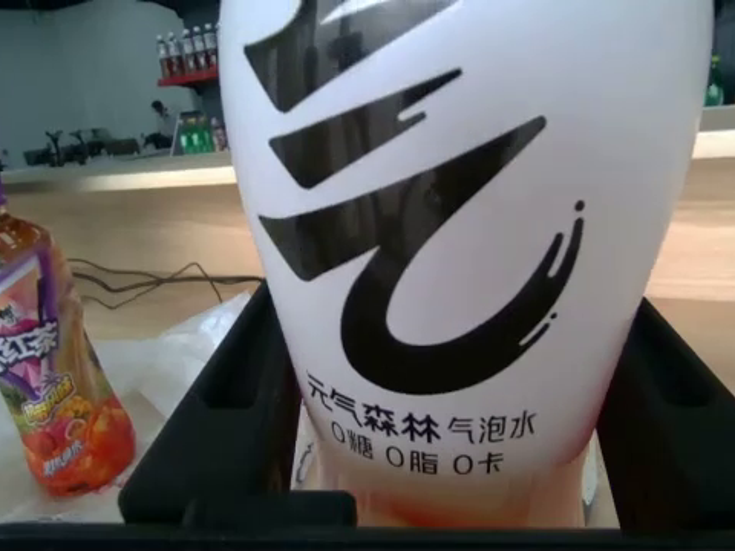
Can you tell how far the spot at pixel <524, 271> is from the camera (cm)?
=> 6.2
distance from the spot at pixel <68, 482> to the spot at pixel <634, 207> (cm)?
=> 41.1
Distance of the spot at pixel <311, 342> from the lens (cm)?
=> 7.7
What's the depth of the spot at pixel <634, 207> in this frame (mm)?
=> 60
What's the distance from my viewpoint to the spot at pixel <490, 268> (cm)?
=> 6.1
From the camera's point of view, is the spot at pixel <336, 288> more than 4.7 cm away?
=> yes
